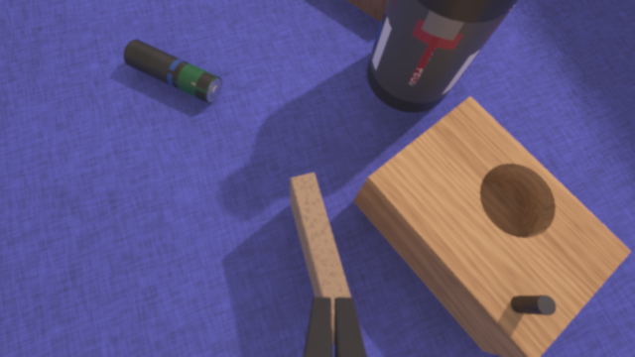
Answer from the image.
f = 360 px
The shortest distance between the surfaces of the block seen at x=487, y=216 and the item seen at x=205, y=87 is 12.8 cm.
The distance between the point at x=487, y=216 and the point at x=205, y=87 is 21.4 cm.
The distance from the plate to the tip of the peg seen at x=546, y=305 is 2.2 cm.
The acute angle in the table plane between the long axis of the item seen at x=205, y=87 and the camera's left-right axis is 26 degrees.
